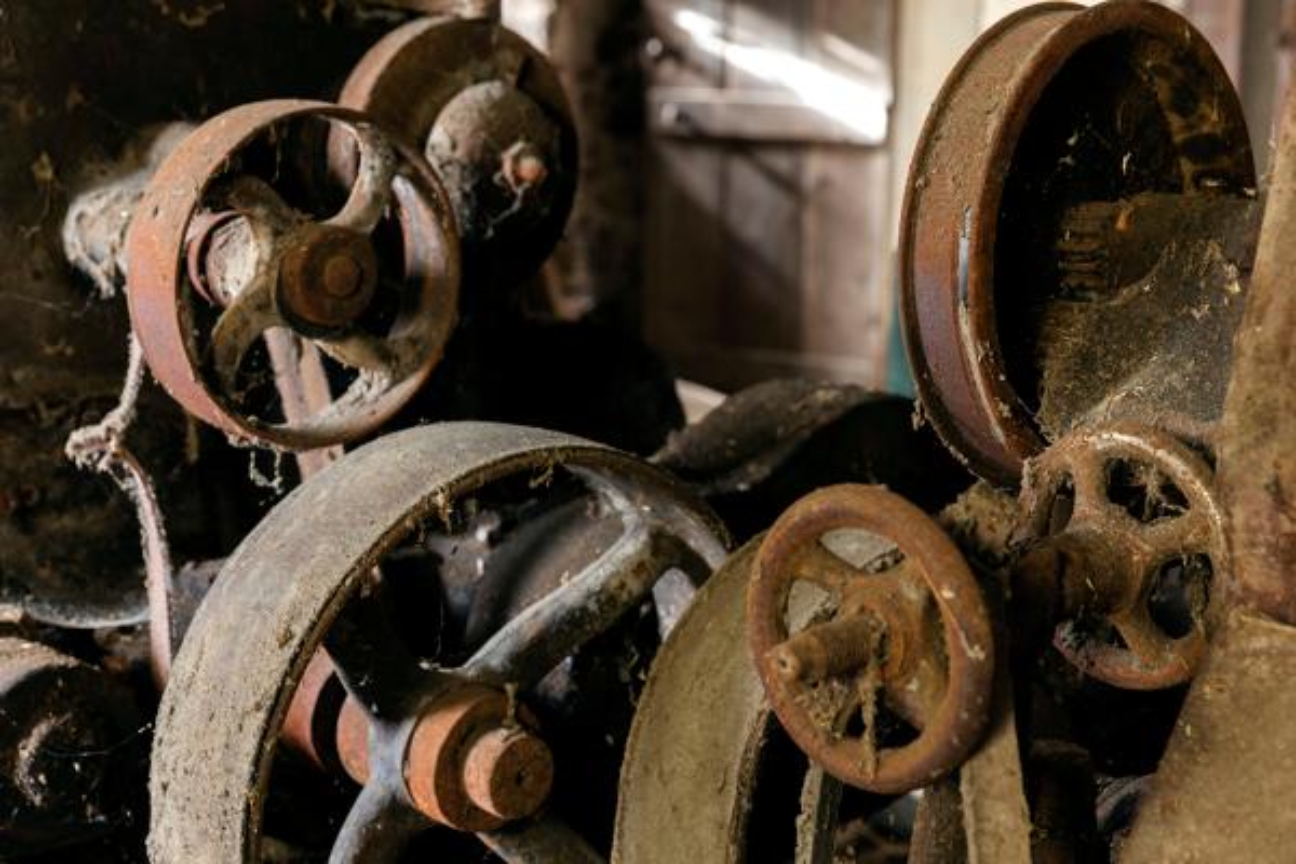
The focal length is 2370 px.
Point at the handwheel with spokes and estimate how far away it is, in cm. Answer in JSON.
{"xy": [292, 273], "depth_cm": 182.8}
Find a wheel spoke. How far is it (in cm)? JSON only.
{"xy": [582, 608], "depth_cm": 178.5}
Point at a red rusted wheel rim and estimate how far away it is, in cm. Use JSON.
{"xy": [184, 299], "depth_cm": 181.5}
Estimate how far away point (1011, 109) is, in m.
1.629
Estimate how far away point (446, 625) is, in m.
1.986
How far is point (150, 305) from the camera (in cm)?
182.3
